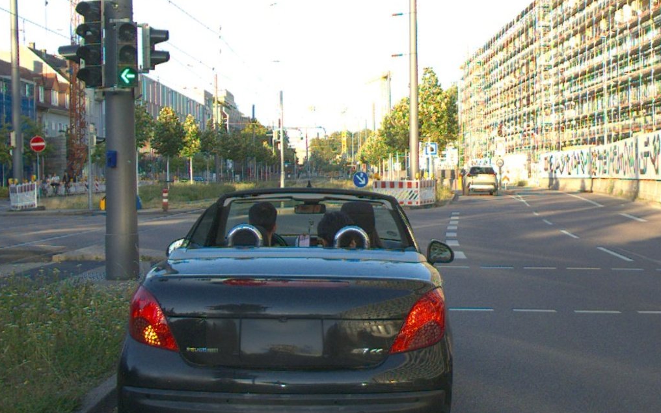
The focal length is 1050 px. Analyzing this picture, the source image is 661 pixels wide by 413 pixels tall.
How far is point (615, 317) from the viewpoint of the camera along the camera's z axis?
1104cm

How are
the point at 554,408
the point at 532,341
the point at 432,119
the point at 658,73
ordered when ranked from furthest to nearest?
the point at 658,73, the point at 432,119, the point at 532,341, the point at 554,408

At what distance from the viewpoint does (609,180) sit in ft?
200

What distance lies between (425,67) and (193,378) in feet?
141

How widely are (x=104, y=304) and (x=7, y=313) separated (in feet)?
3.92

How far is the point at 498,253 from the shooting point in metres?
19.3

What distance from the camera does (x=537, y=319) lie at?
10.8 metres

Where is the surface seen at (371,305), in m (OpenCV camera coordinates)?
(0.20, 0.45, 5.04)

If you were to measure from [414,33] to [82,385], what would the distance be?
3621 centimetres

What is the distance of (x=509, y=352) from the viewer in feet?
29.0

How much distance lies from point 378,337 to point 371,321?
0.27 feet

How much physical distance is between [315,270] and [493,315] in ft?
21.2

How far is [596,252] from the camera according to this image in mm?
19766

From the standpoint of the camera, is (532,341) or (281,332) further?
(532,341)

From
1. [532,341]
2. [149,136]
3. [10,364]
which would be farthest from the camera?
[149,136]

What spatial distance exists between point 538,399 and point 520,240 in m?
15.8

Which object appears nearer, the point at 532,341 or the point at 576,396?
the point at 576,396

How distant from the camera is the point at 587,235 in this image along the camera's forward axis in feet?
80.7

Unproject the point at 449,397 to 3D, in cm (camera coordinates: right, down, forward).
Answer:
(55, 85, 491)

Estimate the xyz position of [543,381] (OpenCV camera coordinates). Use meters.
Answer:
(1.57, 1.22, 7.68)

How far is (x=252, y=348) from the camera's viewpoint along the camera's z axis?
4.89 m

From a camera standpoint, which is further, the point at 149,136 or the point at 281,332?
the point at 149,136

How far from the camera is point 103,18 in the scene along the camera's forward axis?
13.6 metres
